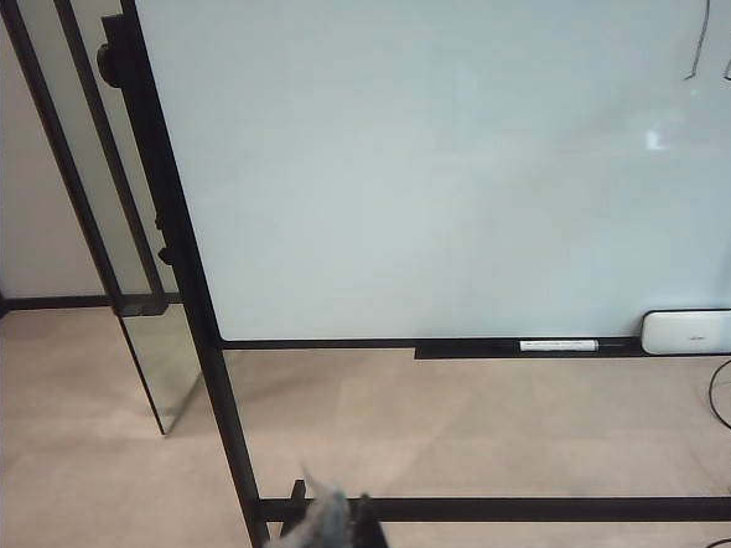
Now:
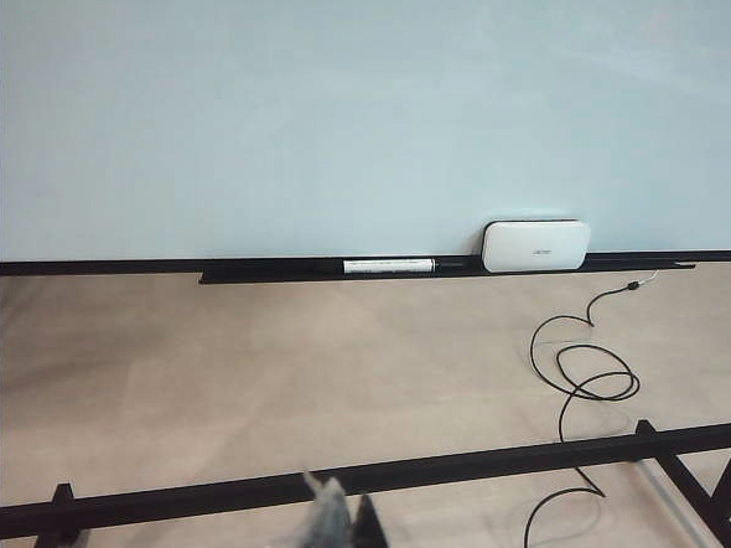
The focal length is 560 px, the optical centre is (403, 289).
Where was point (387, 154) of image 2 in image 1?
[557, 263]
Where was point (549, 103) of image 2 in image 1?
[701, 219]
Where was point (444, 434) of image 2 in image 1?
[613, 469]
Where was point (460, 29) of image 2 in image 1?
[618, 172]
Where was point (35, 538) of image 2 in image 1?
[282, 523]
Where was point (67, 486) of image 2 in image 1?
[302, 482]
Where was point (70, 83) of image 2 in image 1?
[338, 229]
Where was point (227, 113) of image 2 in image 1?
[438, 241]
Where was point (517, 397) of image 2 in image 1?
[691, 438]
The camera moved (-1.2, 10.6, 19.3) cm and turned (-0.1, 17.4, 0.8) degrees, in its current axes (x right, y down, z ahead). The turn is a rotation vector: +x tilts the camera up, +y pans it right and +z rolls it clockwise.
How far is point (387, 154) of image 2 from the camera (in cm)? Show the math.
In image 1: (557, 263)
Lens distortion: small
Without the rotation = (557, 263) rotated by (0.1, -17.4, -0.8) degrees = (383, 262)
Disparity in y = 262 - 154 = 108 px
Pixels from centre = 262 - 289 = -27 px
Depth = (focal length * move down - pixels from centre * move ahead) / disparity = (560 * 10.6 - (-27) * 19.3) / 108 = (5936 - (-521.1)) / 108 = 6457.1 / 108 = 59.8 cm
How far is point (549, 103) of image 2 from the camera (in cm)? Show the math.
In image 1: (701, 219)
Lens distortion: small
Without the rotation = (701, 219) rotated by (0.1, -17.4, -0.8) degrees = (507, 223)
Disparity in y = 223 - 103 = 120 px
Pixels from centre = 223 - 289 = -66 px
Depth = (focal length * move down - pixels from centre * move ahead) / disparity = (560 * 10.6 - (-66) * 19.3) / 120 = (5936 - (-1273.8)) / 120 = 7209.8 / 120 = 60.1 cm
